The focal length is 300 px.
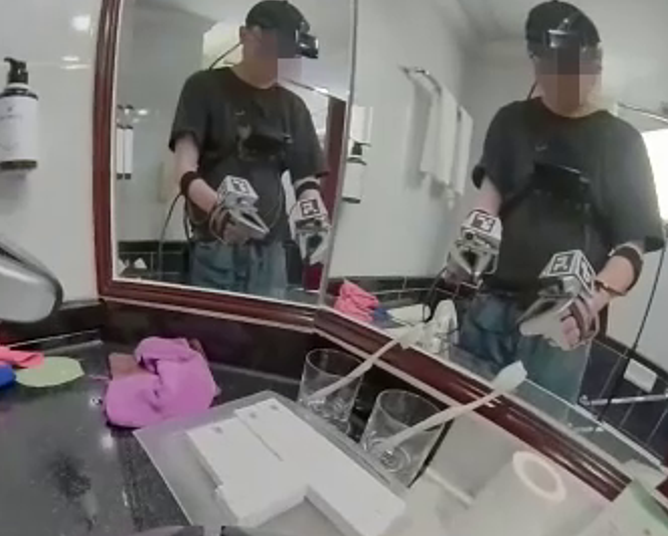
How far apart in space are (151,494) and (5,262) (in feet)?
0.811

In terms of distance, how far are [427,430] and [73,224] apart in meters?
0.589

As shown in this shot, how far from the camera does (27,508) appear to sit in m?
0.114

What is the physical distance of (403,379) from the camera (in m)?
0.368

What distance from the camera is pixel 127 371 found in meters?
0.365

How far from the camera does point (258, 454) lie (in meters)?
0.236

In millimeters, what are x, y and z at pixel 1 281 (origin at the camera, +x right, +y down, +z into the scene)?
(-138, -7, 82)

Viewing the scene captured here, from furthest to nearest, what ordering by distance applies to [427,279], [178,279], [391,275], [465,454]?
1. [427,279]
2. [391,275]
3. [178,279]
4. [465,454]

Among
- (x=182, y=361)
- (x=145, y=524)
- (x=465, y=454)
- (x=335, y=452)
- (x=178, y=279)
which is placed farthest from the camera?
(x=178, y=279)

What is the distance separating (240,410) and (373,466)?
0.499 feet

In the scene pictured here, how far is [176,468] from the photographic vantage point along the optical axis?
193 mm

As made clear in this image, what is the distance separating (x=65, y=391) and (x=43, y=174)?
34.9 cm

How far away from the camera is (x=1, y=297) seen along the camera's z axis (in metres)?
0.082

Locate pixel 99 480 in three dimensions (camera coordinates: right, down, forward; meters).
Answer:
(-0.218, 0.198, 0.182)

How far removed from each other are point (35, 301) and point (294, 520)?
243 millimetres

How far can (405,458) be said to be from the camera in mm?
309

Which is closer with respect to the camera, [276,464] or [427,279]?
[276,464]

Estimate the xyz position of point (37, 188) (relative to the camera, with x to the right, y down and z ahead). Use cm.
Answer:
(-42.8, -16.6, 33.9)

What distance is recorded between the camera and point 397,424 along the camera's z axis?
0.310 meters

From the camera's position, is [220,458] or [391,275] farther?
[391,275]

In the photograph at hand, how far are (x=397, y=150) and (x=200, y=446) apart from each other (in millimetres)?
1135

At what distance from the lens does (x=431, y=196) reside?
1.429 m

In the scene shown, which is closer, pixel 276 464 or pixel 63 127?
pixel 276 464
